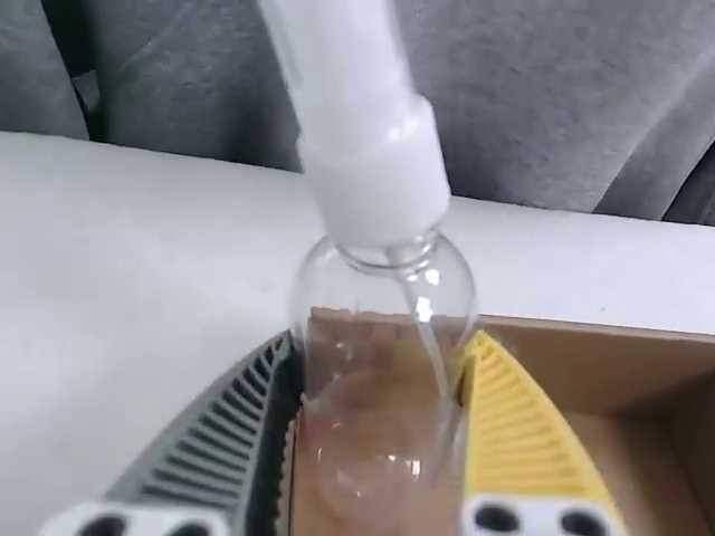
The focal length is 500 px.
distance camera the surface at (232, 446)
91 millimetres

Say the depth of the surface at (573, 220).
296 millimetres

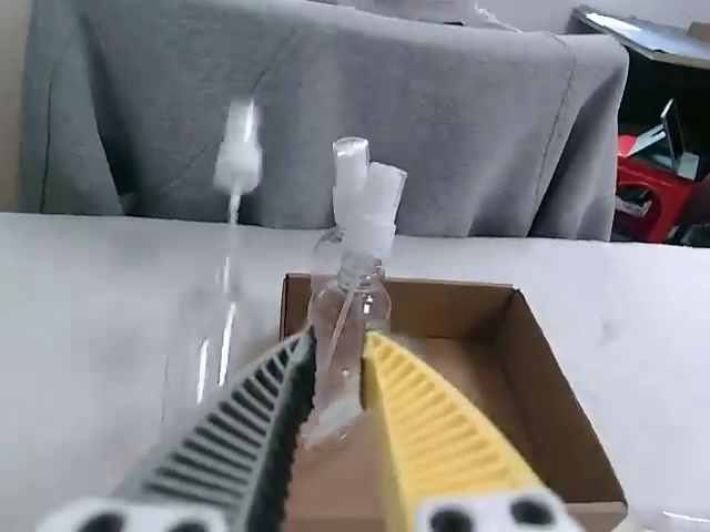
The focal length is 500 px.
distance camera the surface at (611, 297)
466 millimetres

Say the depth of the upright bottle at (211, 320).
367 millimetres

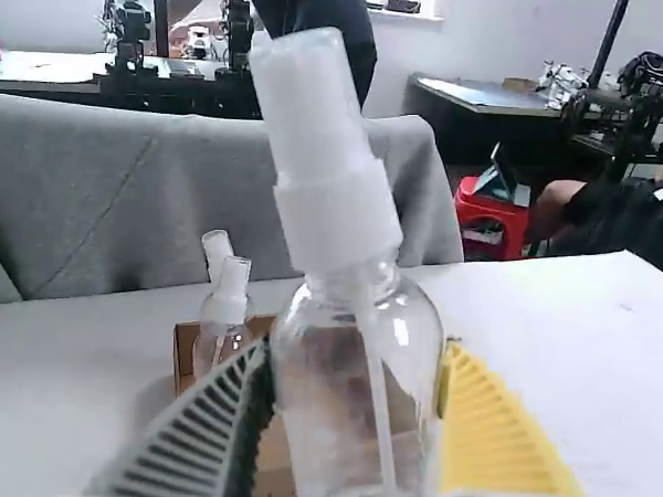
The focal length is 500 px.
distance camera the bottle at (357, 425)
106 millimetres

Say the depth of the surface at (227, 78).
1104 millimetres

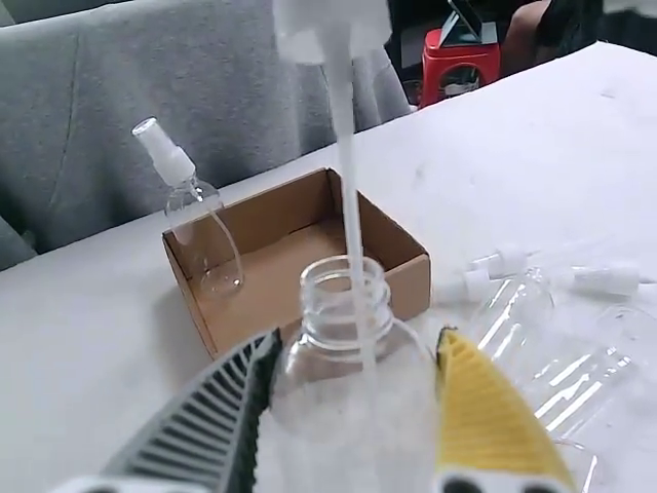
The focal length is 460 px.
distance camera the surface at (390, 456)
104 millimetres

Say the depth of the surface at (15, 382).
347 millimetres

